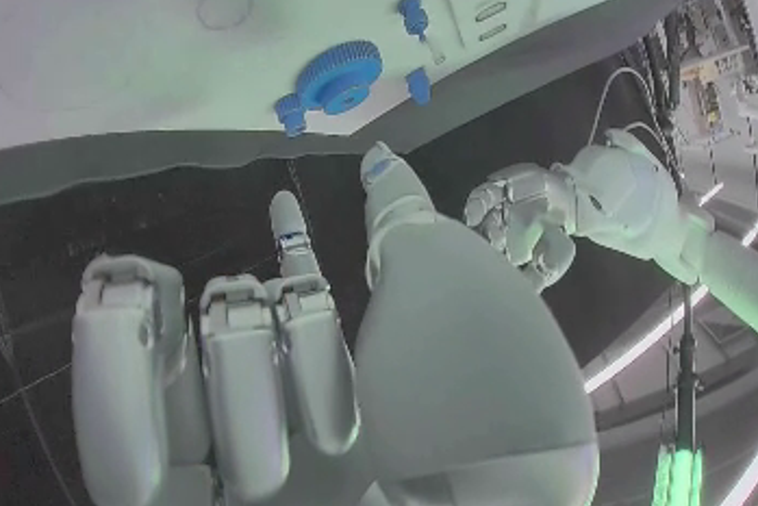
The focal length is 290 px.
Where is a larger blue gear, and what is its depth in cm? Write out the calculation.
Position in the image: (339, 81)
Edges: (300, 99), (381, 58)
Apparent size = √((381 − 300)² + (99 − 58)²) = 91 px
Actual size ≈ 5.8 cm
Distance = focal length × actual size ÷ apparent size = 290 × 5.8 ÷ 91 = 18.5 cm
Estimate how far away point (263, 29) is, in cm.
12.1
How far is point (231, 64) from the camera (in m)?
0.13
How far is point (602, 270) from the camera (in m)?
1.11
